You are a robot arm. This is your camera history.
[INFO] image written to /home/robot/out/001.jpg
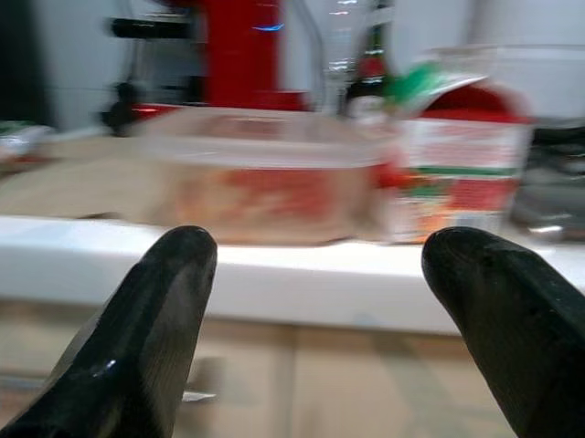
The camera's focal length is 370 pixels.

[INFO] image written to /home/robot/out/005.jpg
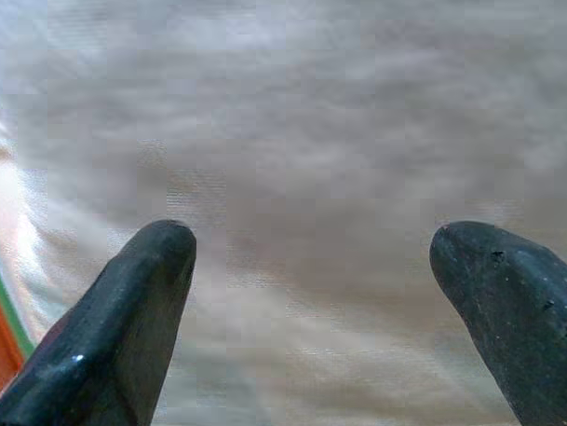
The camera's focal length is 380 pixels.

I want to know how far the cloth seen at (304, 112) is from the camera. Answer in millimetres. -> 132
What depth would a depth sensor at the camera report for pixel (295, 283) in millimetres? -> 175
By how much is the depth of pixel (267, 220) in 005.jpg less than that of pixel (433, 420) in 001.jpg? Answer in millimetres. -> 68
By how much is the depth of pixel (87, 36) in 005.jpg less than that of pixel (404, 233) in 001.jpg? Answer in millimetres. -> 77
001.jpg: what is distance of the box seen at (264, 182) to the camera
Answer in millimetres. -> 194
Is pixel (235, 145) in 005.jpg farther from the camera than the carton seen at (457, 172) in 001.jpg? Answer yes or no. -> No.
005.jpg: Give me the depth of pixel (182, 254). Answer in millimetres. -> 88
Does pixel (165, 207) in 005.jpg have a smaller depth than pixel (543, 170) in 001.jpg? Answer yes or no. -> Yes.
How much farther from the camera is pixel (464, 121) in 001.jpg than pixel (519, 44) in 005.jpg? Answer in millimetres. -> 71
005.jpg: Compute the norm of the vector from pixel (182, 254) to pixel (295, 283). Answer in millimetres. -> 94
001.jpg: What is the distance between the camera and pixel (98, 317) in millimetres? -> 61
